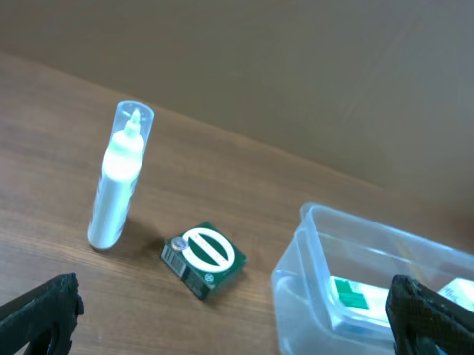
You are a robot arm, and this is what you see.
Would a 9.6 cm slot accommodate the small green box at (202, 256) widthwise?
yes
